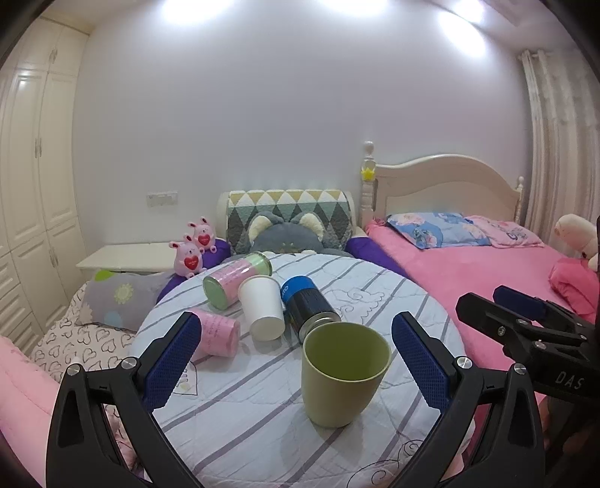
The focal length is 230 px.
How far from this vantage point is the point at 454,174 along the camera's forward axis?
4.193 feet

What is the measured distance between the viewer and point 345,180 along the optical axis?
130.8cm

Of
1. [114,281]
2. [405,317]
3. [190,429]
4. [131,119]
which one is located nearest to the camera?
[405,317]

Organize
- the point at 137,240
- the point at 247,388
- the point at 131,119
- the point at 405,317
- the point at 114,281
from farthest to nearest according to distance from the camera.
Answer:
the point at 137,240
the point at 131,119
the point at 114,281
the point at 247,388
the point at 405,317

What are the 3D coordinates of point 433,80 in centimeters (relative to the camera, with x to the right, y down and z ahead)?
(93.6, -112.5, 104.6)

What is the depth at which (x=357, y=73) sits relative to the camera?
1056mm

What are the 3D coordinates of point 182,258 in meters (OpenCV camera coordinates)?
(-0.397, 0.039, 0.747)

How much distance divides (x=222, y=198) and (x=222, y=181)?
131 mm

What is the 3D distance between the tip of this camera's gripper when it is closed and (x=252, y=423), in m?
0.17

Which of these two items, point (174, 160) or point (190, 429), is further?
point (174, 160)

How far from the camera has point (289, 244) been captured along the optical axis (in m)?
1.05

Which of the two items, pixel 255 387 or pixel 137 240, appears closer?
pixel 255 387

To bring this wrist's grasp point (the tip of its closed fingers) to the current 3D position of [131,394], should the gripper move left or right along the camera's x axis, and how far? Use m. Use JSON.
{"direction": "left", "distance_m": 0.052}

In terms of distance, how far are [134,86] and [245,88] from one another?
822mm

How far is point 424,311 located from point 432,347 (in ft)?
1.15

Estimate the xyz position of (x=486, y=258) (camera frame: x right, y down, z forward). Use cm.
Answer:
(98.7, 6.1, 89.1)

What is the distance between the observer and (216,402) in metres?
0.21

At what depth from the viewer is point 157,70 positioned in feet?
3.17

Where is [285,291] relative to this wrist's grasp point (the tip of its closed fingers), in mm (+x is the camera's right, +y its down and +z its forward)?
(-15, 36, 238)

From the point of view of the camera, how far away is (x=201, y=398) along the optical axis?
0.21 m

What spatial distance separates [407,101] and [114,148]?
77.77 inches

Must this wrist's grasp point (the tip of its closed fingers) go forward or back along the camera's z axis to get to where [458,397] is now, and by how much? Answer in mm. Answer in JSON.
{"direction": "back", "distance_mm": 84}

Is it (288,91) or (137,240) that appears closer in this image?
(288,91)

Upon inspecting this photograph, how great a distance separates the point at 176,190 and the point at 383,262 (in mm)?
1235

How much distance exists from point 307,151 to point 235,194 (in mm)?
470

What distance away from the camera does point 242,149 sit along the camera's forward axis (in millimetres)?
1217

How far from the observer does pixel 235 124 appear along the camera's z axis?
1.16 metres
